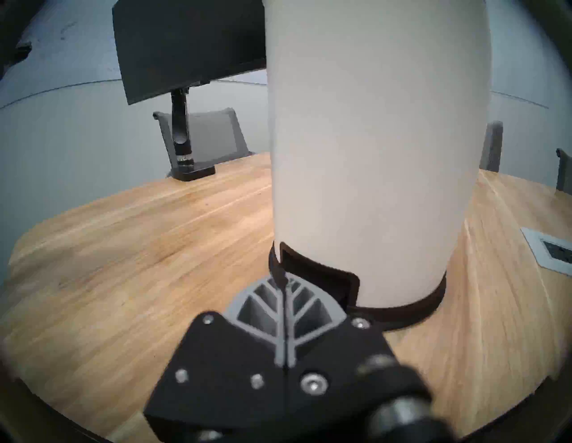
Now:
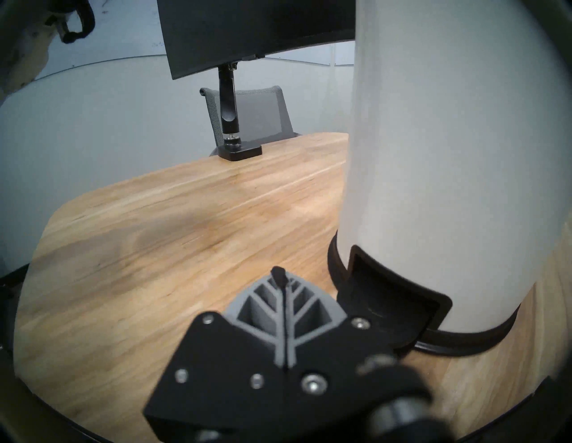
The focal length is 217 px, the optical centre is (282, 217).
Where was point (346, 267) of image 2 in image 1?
[279, 262]
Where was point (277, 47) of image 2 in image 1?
[224, 72]
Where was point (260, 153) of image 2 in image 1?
[213, 172]
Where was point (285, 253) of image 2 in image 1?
[232, 258]
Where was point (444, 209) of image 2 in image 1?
[331, 201]
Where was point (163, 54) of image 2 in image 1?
[118, 78]
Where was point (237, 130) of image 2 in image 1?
[189, 152]
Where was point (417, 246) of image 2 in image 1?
[321, 233]
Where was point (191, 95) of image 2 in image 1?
[147, 118]
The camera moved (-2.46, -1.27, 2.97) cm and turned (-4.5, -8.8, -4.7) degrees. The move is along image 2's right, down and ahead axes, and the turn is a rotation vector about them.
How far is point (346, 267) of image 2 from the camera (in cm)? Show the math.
In image 1: (279, 262)
Lens distortion: small
Corrected for the turn = (279, 262) rotated by (4.5, 8.8, 4.7) degrees = (309, 246)
Parallax in x = 309 - 346 = -37 px
Pixels from centre = 309 - 282 = 27 px
Depth = (focal length * move right - pixels from centre * move ahead) / parallax = (217 * (-2.46) - 27 * 2.97) / (-37) = (-533.82 - 80.19) / (-37) = -614.01 / (-37) = 16.6 cm
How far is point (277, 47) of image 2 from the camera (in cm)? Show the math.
In image 1: (224, 72)
Lens distortion: too large to triangulate
Depth by eye ~ 36.6 cm
